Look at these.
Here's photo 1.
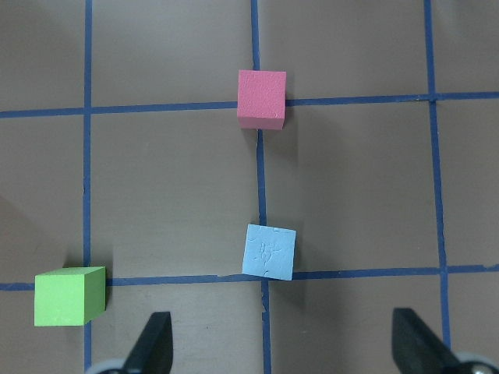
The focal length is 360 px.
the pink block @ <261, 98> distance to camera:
44.4 centimetres
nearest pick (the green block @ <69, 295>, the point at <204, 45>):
the green block @ <69, 295>
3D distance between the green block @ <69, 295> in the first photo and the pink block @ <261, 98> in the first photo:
32.9 centimetres
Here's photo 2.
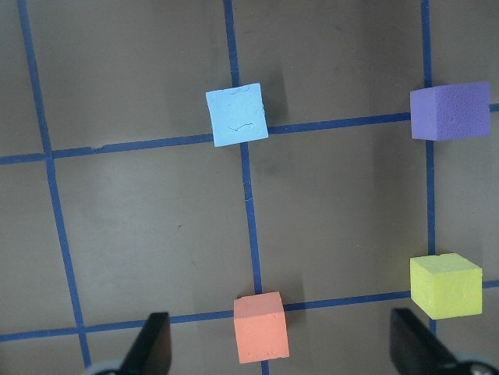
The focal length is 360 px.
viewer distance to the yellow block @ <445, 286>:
43.1 centimetres
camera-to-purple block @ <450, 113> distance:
39.4 centimetres
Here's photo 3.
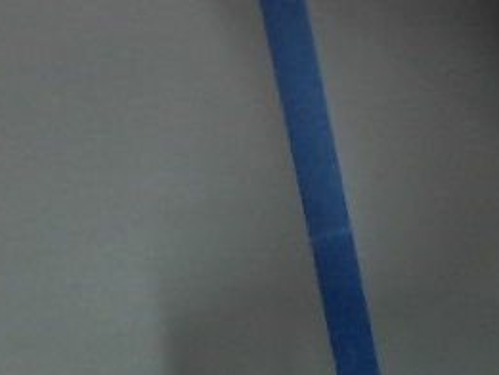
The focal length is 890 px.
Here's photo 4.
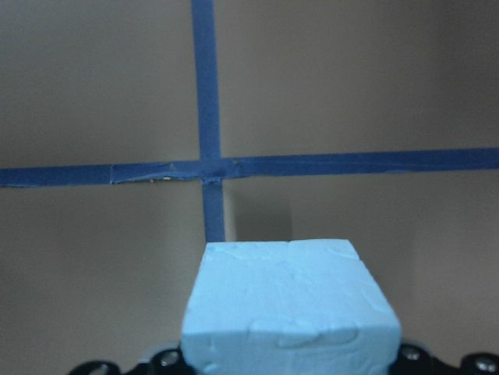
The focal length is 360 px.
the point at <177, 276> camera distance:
18.4 centimetres
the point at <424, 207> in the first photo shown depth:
49.1 centimetres
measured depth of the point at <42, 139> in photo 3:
20.4 centimetres
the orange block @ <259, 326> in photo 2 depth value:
43.2 centimetres
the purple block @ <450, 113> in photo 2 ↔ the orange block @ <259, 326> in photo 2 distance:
32.4 centimetres
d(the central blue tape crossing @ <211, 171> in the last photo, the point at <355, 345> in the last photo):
10.3 centimetres
